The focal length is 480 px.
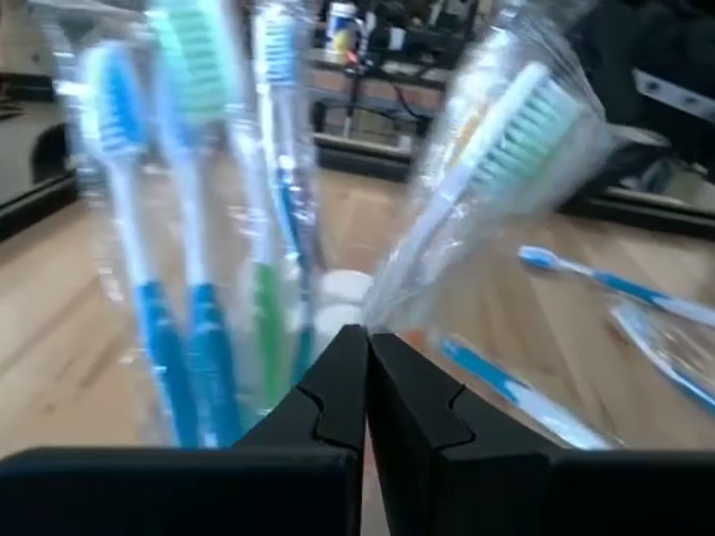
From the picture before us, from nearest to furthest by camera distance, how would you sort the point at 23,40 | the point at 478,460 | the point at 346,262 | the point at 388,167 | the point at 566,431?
1. the point at 478,460
2. the point at 566,431
3. the point at 346,262
4. the point at 388,167
5. the point at 23,40

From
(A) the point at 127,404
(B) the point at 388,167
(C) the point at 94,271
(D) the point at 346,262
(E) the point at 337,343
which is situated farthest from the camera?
(B) the point at 388,167

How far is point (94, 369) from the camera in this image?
24.1cm

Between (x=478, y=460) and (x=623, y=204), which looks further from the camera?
(x=623, y=204)

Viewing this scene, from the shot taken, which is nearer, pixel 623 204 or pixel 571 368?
pixel 571 368

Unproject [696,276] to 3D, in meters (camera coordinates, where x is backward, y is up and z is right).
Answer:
(-0.510, -0.008, 0.339)

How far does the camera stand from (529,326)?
364mm

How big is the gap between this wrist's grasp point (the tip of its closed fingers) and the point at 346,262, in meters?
0.292

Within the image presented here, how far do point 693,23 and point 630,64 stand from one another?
0.162 feet

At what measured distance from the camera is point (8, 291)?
11.26 inches

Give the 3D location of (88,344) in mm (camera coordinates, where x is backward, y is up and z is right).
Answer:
(-258, -43, -151)

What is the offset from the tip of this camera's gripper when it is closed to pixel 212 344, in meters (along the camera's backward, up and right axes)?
(-0.010, 0.001, -0.038)

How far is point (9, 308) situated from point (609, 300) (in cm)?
45.0

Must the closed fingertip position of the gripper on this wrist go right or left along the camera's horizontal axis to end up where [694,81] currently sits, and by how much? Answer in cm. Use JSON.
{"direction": "right", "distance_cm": 17.0}

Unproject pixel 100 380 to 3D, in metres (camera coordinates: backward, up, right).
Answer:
(-0.236, -0.058, -0.132)

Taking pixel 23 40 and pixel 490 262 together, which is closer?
pixel 490 262

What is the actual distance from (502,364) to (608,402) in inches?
2.49

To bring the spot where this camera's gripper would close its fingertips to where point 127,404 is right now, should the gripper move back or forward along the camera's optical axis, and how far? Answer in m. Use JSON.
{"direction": "forward", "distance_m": 0.116}

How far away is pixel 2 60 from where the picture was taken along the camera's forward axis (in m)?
3.586

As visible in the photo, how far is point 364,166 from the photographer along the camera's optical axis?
62.5 centimetres

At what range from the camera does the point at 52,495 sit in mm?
33

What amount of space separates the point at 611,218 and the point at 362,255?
374 millimetres

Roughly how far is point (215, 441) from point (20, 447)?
0.434 ft

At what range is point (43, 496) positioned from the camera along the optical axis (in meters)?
0.033

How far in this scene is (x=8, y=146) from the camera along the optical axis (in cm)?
273.1

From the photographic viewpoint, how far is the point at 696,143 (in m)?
0.270

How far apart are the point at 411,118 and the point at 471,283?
1309mm
